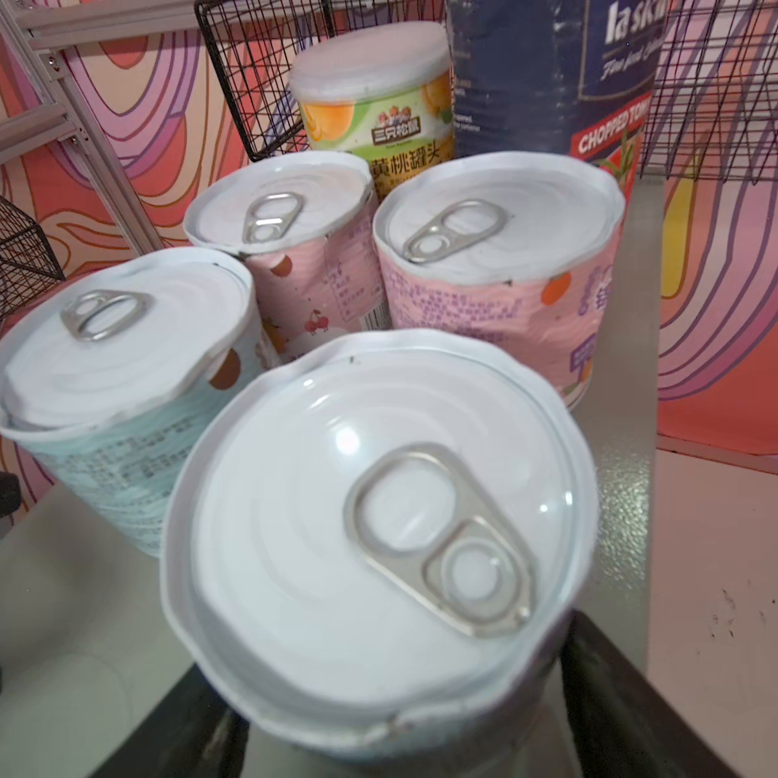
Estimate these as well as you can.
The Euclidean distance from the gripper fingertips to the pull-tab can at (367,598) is 3.6 cm.
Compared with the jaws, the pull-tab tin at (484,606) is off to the right.
